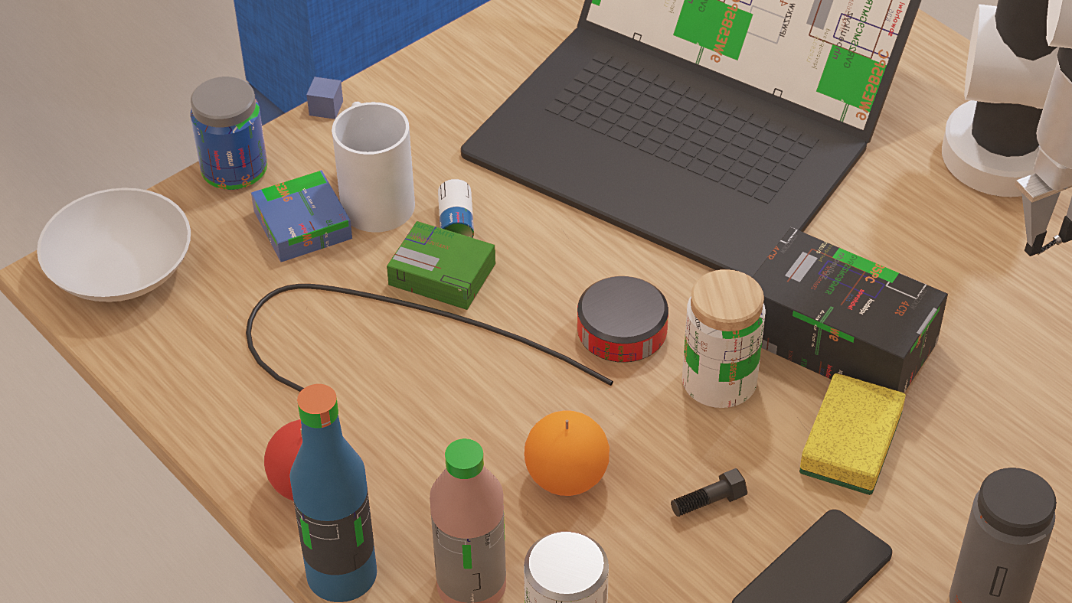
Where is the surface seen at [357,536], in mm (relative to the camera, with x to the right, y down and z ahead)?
(-144, 191, 1576)

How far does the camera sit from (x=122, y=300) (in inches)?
72.25

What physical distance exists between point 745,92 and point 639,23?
0.141m

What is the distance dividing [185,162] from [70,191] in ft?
0.600

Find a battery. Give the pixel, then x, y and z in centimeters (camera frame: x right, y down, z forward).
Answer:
[455,207], at (-7.8, -9.2, 190.1)

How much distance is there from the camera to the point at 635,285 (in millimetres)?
1826

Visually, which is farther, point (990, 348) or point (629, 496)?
point (990, 348)

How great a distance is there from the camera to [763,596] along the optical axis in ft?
5.318

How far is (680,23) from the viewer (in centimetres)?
206.4

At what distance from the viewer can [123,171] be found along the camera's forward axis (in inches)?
119.64

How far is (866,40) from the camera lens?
6.475ft

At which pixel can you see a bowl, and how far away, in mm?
[114,244], 1911 mm

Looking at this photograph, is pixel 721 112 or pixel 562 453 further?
pixel 721 112

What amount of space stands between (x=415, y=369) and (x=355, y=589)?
256 mm

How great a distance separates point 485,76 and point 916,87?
45.9 centimetres

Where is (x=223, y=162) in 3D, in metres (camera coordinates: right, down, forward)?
(-0.311, -0.138, 1.932)

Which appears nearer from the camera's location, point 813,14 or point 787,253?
point 787,253

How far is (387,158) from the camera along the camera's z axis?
6.092 ft

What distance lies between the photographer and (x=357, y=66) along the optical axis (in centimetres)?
301.3
